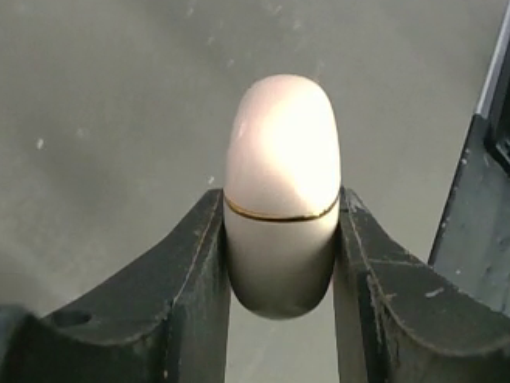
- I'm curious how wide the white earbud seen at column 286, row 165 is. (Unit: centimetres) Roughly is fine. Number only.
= 2
